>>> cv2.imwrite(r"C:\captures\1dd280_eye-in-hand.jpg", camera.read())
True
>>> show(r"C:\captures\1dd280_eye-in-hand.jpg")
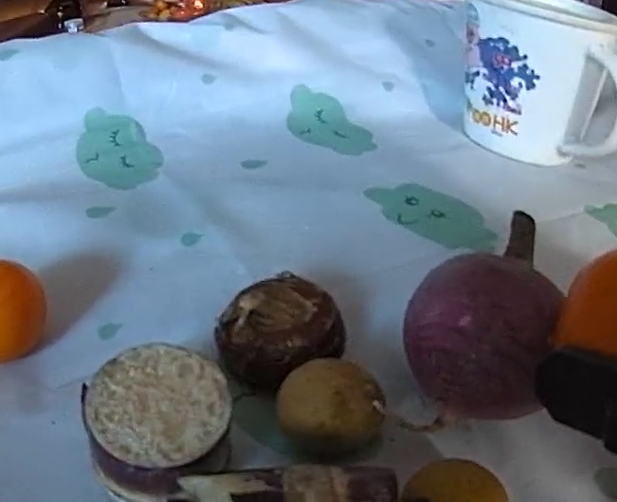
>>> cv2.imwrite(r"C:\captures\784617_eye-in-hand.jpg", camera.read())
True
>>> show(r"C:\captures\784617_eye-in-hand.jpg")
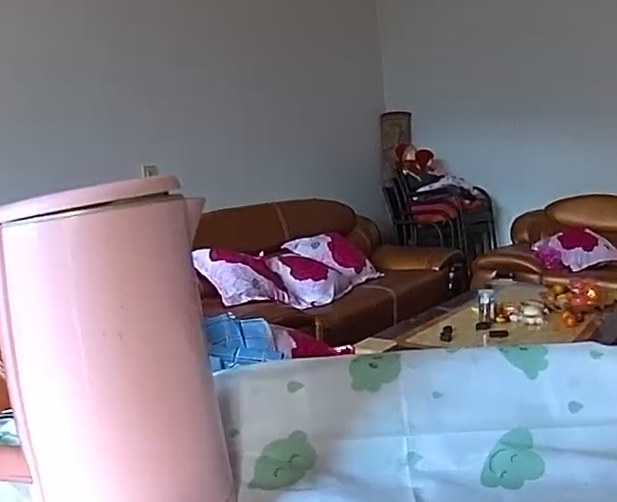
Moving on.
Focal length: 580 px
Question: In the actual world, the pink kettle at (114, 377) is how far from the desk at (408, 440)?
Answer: Approximately 23 cm.

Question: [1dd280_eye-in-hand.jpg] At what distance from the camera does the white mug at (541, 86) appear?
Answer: Estimated at 29 cm.

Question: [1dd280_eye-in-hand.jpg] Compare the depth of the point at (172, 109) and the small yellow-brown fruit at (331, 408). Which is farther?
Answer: The point at (172, 109) is further away.

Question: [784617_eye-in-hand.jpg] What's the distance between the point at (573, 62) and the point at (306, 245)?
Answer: About 263 cm, straight-line.

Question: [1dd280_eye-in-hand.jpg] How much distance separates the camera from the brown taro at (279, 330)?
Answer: 17 cm.

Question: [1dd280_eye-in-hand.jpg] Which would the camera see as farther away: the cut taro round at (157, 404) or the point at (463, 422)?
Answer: the point at (463, 422)

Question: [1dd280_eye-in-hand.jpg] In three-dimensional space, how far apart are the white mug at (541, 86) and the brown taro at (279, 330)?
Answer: About 22 cm.

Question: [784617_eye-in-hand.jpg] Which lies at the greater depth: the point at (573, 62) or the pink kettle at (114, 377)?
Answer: The point at (573, 62), it's more distant.

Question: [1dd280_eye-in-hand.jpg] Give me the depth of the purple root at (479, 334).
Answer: The camera is 14 cm from the purple root at (479, 334).

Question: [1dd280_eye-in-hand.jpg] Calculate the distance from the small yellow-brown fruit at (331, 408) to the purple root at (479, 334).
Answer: It's about 4 cm.

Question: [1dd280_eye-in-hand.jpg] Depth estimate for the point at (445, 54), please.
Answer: Maybe 39 cm.

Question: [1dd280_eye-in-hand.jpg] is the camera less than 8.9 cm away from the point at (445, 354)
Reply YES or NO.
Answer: NO

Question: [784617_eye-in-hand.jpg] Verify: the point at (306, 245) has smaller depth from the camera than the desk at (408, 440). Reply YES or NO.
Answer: NO

